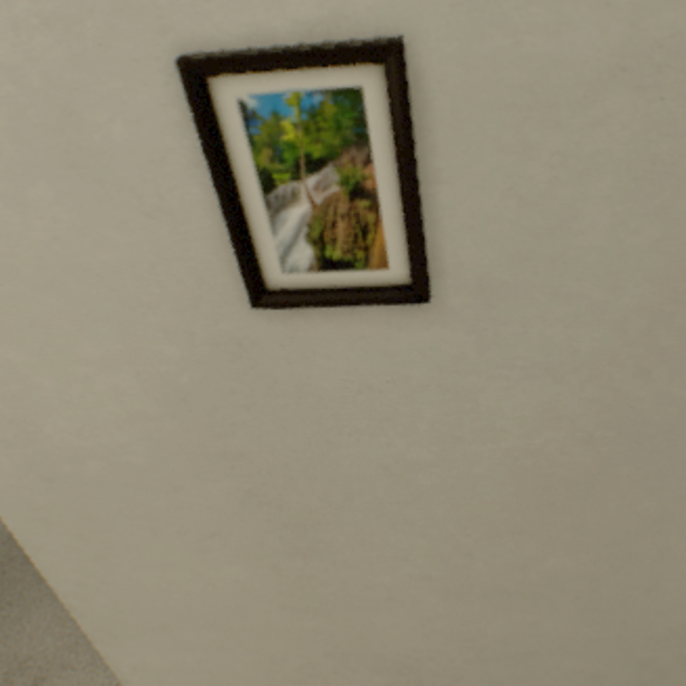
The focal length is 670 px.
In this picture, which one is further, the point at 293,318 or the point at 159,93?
the point at 293,318

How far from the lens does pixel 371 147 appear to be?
643 mm

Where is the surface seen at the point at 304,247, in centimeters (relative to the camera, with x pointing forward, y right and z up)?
(74, -4, 11)

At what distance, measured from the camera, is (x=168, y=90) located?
65 centimetres

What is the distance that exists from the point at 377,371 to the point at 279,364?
0.13 meters

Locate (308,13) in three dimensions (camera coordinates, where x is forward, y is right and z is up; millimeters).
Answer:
(573, -30, 296)

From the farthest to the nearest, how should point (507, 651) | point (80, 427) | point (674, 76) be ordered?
point (507, 651) > point (80, 427) > point (674, 76)

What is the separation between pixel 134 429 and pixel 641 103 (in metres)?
0.78

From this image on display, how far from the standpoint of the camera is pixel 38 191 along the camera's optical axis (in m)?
0.75

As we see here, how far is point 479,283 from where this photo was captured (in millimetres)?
740

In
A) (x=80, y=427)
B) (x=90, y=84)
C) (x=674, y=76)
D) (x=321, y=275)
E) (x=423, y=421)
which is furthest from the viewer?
(x=80, y=427)

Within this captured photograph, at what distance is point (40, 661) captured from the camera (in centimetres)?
221

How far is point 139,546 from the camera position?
1207 mm

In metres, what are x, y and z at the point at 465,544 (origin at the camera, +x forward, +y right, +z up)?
(1.08, 0.20, -0.31)

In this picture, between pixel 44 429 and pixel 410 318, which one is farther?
pixel 44 429

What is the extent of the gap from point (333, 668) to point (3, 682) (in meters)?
1.27

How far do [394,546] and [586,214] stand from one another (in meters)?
0.66

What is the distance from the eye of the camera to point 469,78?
0.59m

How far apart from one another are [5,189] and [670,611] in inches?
45.6

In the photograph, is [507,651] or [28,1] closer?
[28,1]

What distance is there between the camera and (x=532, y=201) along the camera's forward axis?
66cm

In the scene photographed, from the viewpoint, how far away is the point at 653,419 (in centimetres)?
84

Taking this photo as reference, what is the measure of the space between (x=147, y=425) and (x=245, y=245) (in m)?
0.37
